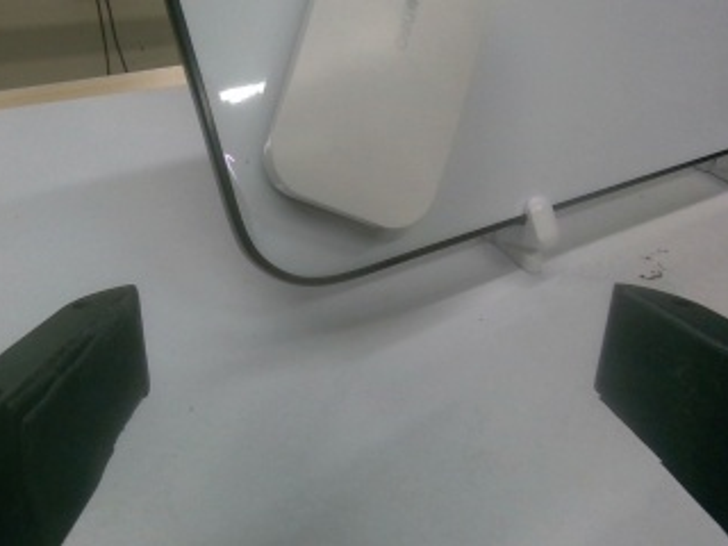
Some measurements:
closer to camera (the surface at (467, 139) vs the surface at (376, 212)): surface at (376, 212)
the surface at (324, 26) depth (cm): 16.0
depth order the surface at (690, 219) vs the surface at (469, 158) - farther: surface at (690, 219)
the surface at (324, 26) to the surface at (469, 158) straight line (cm): 8.5
the surface at (599, 315) observed depth (cm): 23.0
the surface at (105, 142) distance from lens (cm): 30.3
